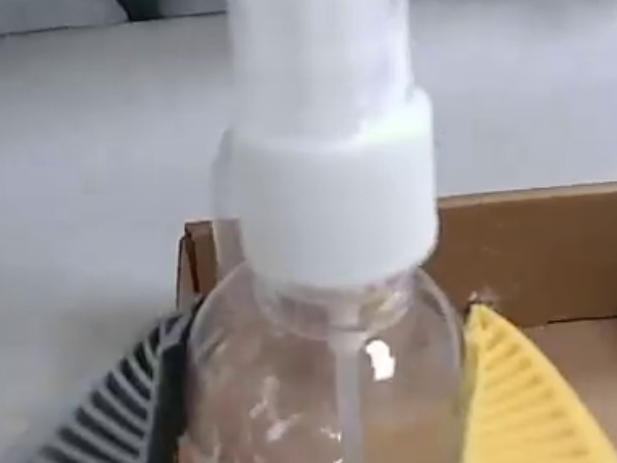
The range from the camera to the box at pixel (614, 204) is 21.0 cm.
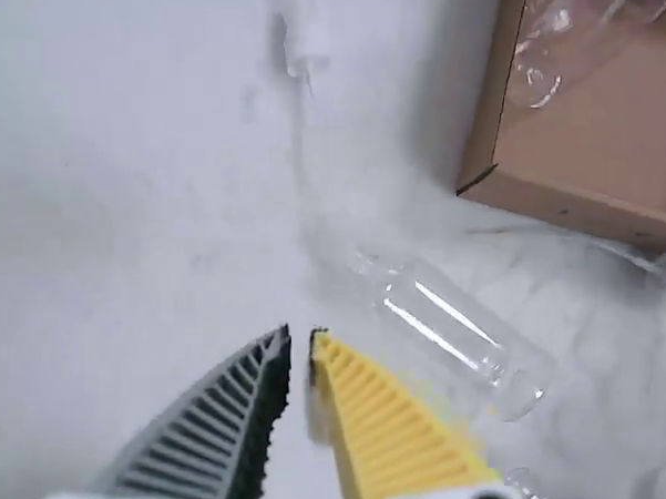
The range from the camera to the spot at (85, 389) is 25.7 cm.
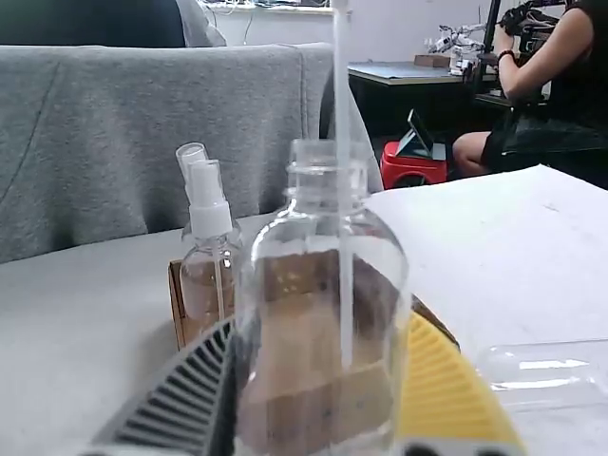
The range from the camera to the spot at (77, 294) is 39.3 cm.
